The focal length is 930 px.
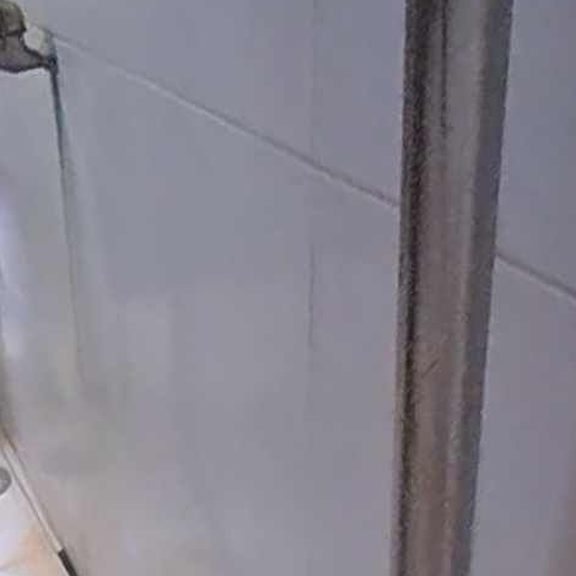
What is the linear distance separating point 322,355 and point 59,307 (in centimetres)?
49.6

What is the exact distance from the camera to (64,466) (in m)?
1.05

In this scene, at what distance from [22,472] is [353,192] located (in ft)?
3.13

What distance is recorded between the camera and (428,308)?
303 mm

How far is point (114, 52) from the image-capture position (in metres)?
0.65

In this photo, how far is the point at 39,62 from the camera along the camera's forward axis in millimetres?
754

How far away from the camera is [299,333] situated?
0.48m

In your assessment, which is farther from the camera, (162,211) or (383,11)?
(162,211)

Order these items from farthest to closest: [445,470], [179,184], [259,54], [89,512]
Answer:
[89,512], [179,184], [259,54], [445,470]

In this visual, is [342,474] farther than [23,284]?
No

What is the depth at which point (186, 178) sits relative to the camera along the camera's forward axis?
0.58m

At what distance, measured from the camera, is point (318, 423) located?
485 mm

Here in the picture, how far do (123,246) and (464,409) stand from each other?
17.05 inches

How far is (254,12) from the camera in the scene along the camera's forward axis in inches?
18.03

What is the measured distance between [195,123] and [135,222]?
0.14 meters

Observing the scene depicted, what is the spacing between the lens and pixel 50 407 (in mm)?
1040

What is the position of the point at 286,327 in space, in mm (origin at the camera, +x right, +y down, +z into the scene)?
(-1, 21, 492)

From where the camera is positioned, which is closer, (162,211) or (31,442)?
(162,211)

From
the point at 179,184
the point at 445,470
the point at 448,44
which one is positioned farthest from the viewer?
the point at 179,184

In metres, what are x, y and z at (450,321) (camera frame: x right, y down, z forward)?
(0.053, 0.011, 0.303)

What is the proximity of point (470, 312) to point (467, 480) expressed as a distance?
0.221 feet

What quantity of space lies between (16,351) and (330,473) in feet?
2.46

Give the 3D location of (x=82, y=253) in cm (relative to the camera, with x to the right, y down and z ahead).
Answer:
(-17.2, -2.9, 79.2)
